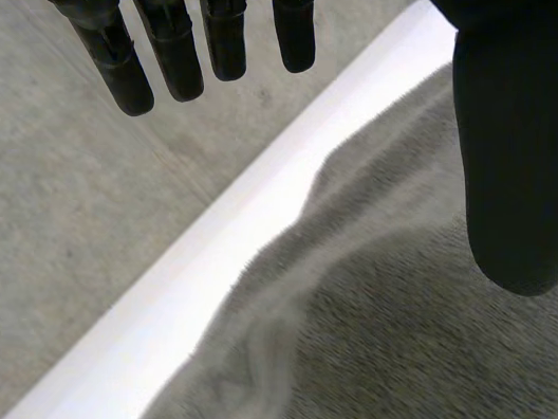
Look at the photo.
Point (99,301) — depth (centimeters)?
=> 65.3
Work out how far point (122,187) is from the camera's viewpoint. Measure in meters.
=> 0.663
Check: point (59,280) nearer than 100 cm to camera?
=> yes
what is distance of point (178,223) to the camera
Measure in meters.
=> 0.704
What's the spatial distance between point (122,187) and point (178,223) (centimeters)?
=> 10.5
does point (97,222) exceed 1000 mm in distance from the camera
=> no
